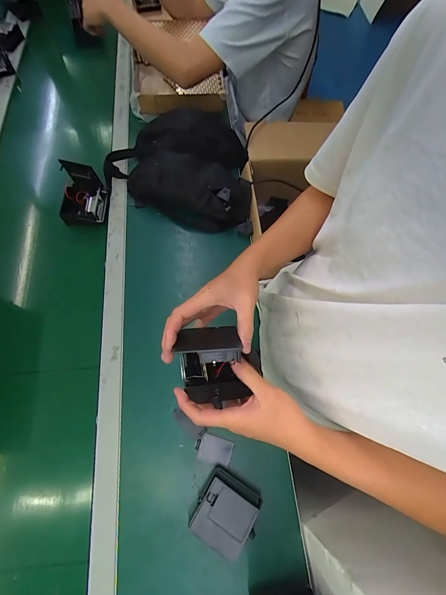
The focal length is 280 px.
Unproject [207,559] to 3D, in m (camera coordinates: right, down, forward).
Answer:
(-0.024, 0.420, 0.446)

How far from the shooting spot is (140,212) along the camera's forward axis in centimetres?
68.6

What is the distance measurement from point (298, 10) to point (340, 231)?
76.0 centimetres

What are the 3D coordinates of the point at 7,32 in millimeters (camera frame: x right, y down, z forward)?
(-702, -865, 905)

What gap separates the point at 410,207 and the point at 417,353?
0.112 metres

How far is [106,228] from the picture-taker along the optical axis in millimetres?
685

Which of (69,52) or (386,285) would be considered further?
(69,52)

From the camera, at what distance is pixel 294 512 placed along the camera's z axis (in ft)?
1.543

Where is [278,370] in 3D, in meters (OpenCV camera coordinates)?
(0.081, 0.108, 0.408)

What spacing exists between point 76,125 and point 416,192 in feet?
6.468

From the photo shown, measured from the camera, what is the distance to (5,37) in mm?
912

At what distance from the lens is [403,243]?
8.68 inches

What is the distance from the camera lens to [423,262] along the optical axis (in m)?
0.207

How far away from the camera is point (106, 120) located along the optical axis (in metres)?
1.640

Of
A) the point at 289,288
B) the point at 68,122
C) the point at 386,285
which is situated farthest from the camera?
the point at 68,122

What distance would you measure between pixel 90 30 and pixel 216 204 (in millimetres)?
683

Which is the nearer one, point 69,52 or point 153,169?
point 153,169

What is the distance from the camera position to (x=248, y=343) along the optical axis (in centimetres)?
32.0

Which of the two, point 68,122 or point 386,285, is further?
point 68,122

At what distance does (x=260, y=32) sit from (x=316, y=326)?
2.537ft

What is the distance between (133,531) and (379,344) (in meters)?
0.484

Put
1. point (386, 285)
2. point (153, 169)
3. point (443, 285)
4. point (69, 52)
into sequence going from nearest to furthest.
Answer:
point (443, 285)
point (386, 285)
point (153, 169)
point (69, 52)

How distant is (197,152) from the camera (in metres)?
0.694
